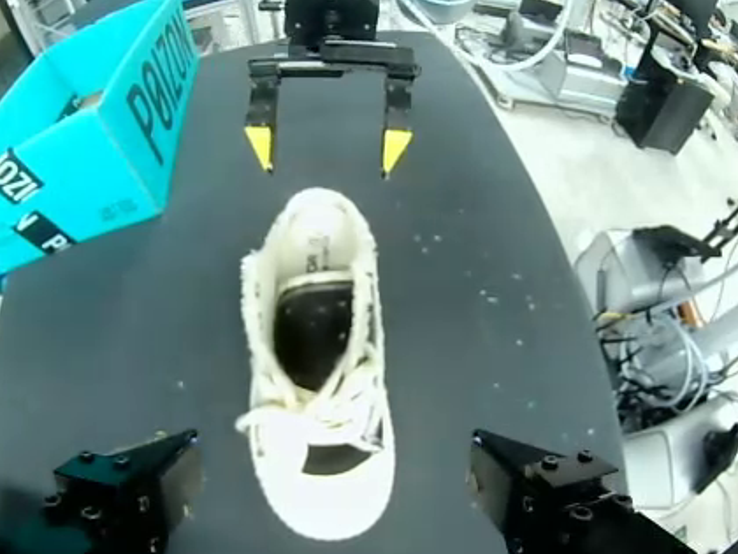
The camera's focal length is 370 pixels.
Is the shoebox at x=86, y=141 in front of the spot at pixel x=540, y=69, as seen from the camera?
Yes
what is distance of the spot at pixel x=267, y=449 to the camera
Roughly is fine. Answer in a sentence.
The camera is 18 cm from the spot at pixel x=267, y=449.
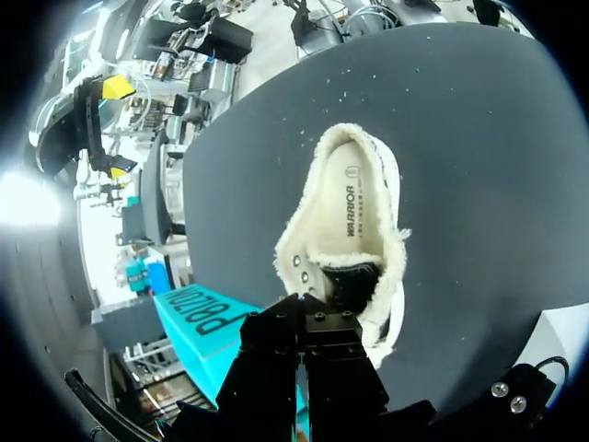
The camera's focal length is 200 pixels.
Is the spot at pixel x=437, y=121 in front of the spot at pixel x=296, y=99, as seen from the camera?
Yes
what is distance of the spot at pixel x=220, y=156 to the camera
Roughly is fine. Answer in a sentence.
The camera is 37 cm from the spot at pixel x=220, y=156.
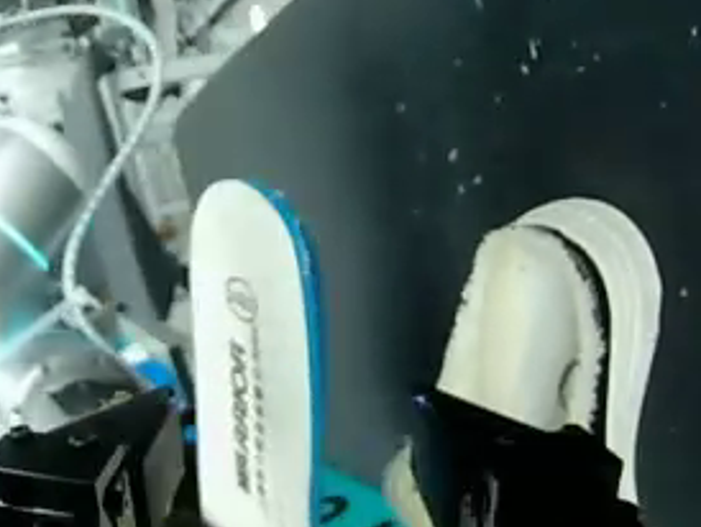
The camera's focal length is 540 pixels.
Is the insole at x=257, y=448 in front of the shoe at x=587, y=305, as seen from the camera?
Yes
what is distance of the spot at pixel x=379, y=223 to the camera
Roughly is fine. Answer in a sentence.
The camera is 35 cm from the spot at pixel x=379, y=223.
